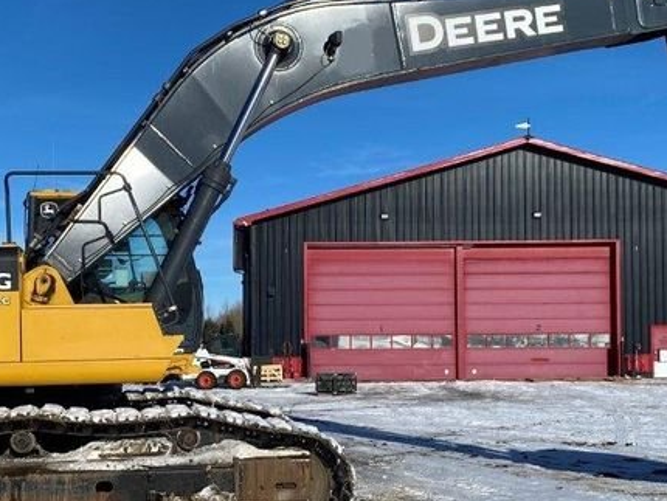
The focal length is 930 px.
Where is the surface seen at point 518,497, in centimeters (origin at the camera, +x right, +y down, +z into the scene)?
(162, 218, 815)

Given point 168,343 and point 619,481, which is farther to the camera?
point 619,481

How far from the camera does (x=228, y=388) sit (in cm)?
2430

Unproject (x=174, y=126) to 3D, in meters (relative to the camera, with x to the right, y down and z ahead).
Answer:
(-1.19, -0.91, 6.95)

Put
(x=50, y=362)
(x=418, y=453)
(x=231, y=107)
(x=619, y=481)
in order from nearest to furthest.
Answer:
(x=50, y=362), (x=231, y=107), (x=619, y=481), (x=418, y=453)

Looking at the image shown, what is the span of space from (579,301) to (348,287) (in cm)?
687

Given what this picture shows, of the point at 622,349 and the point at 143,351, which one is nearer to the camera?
the point at 143,351

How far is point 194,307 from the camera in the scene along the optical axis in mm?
6812

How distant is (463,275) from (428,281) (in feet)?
3.31

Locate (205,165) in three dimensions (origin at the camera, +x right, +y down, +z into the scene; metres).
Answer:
(-0.96, -0.62, 6.93)

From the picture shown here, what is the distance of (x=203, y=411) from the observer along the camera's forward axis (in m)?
6.12

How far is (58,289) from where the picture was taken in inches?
239

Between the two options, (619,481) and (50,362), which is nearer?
(50,362)

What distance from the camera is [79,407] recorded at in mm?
6265

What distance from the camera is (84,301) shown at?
6514 millimetres

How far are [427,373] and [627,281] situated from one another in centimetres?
661

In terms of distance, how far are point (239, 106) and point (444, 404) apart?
13.3m

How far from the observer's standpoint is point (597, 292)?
92.5ft

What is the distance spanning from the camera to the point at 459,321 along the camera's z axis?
27252mm

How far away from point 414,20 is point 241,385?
18111mm

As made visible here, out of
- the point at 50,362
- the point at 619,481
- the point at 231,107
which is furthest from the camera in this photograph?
the point at 619,481

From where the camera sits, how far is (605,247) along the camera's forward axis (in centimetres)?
2834

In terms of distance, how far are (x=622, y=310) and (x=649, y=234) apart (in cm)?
248
